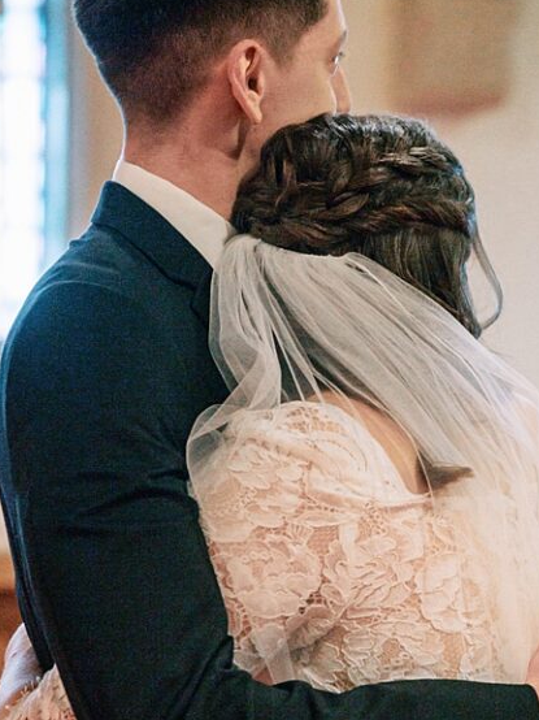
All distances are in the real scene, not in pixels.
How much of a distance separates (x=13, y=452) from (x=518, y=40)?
572cm

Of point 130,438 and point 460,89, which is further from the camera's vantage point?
point 460,89

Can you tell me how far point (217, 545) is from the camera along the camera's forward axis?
141cm

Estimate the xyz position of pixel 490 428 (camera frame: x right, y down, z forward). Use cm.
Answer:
(21, 7, 157)

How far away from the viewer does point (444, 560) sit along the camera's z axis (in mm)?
1452

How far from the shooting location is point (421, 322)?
1.56 metres

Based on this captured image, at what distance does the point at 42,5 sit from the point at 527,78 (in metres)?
2.02

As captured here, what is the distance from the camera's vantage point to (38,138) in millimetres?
6466

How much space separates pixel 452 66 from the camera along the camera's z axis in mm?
6506

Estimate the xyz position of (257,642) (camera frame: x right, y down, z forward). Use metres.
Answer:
(-0.01, 0.25, 1.41)

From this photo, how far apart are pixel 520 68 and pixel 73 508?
5.75 m

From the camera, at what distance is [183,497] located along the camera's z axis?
1372mm

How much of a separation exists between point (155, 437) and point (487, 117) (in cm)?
553

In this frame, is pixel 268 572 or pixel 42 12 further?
pixel 42 12

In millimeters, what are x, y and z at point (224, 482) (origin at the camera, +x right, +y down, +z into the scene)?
(-40, 107, 1419)

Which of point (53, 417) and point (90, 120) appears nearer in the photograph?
point (53, 417)

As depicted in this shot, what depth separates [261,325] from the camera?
1.49m

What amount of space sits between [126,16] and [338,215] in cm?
29

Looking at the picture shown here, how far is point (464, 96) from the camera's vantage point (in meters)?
6.62

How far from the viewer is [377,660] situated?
56.6 inches

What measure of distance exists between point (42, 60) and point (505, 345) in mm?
2233
